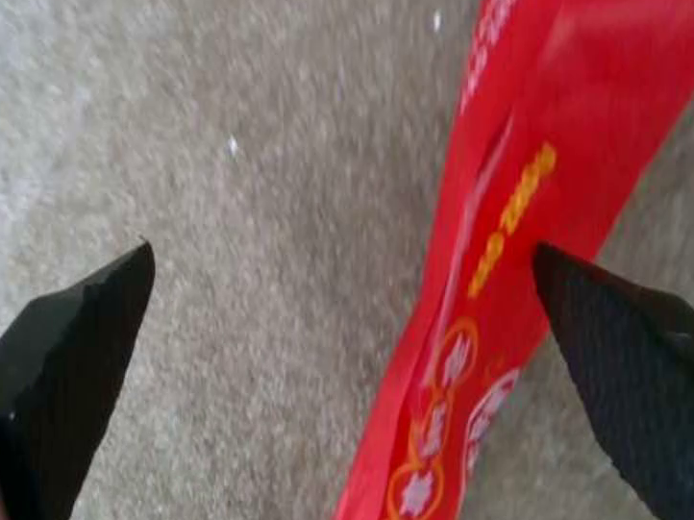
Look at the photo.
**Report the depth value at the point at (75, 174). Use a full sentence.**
The point at (75, 174) is at a depth of 200 mm.

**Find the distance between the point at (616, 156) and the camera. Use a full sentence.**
The range from the camera to the point at (616, 156) is 122 mm.

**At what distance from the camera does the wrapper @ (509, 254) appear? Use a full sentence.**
By my estimate, the wrapper @ (509, 254) is 125 mm from the camera.

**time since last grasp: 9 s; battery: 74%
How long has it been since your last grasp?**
9 seconds

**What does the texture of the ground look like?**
It looks rough and grainy, with small light and dark specks.

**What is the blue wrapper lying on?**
The wrapper is red; it's on a rough, greyish surface.

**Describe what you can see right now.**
A long, crumpled wrapper with printed markings lies on a rough, speckled grey-brown surface. Two dark gripper fingers reach in from the left and right sides, and the view is somewhat blurry.

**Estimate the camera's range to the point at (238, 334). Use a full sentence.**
Seen from the camera, the point at (238, 334) lies at a depth of 178 mm.

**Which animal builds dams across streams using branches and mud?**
The beaver

